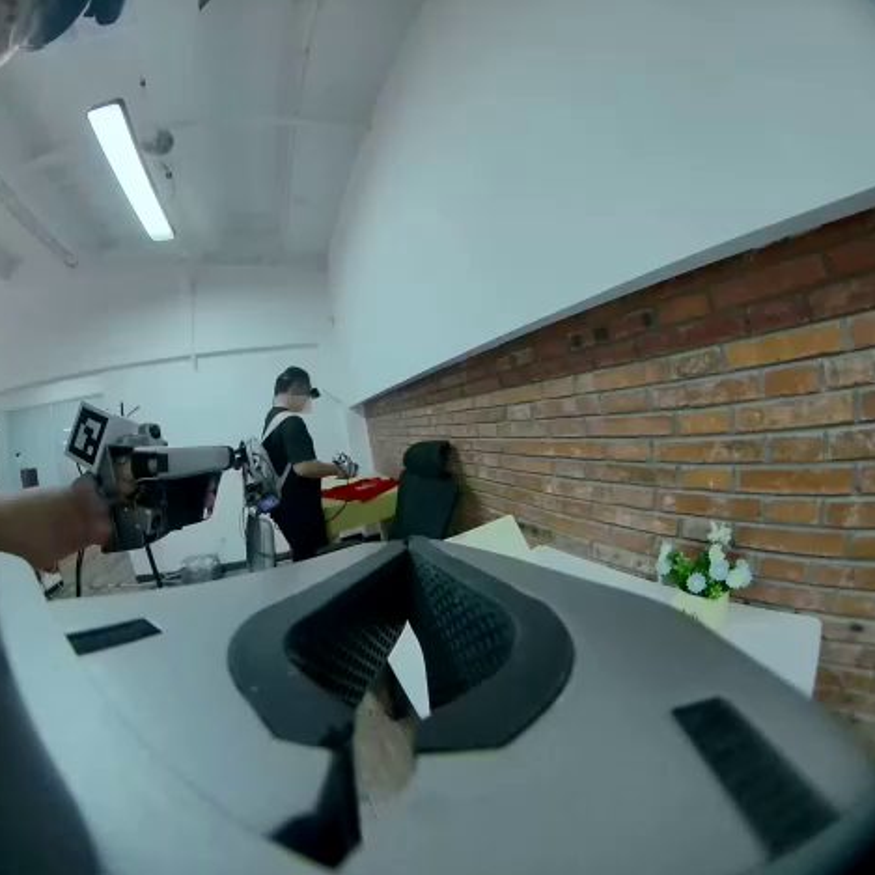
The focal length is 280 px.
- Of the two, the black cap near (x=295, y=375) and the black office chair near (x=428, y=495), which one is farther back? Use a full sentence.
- Of the black cap near (x=295, y=375) and the black office chair near (x=428, y=495), the one farther from the camera is the black cap.
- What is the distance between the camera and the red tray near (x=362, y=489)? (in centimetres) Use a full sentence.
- The camera sees the red tray near (x=362, y=489) at a depth of 198.7 cm.
